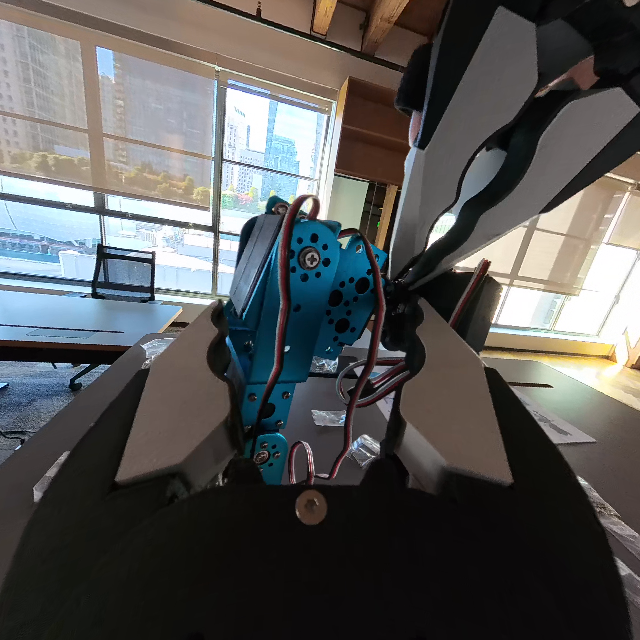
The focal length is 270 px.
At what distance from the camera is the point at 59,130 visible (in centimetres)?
271.1

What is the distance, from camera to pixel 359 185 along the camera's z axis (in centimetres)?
306.2

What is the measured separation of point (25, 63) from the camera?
2.502 m

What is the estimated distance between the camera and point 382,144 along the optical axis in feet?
9.678

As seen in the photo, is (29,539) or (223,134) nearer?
(29,539)

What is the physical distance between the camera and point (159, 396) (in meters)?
0.078

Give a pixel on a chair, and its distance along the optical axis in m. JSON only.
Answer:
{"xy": [124, 273], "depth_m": 2.267}

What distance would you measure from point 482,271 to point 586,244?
19.851 feet

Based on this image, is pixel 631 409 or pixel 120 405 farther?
pixel 631 409

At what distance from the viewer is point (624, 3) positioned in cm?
7.8

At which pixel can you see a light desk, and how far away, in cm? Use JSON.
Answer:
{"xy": [69, 318], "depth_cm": 153.4}

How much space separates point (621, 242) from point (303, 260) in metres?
6.607

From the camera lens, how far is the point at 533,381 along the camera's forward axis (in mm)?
754

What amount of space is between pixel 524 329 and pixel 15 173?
23.613 ft

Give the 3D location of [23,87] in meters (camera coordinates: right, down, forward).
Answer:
(-2.818, -2.209, 2.555)

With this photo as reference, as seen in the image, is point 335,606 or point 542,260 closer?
point 335,606

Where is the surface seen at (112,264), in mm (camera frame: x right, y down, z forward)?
(-1733, -461, 2242)

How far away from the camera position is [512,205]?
0.115 meters

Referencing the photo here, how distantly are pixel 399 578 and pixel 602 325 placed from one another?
7.215m
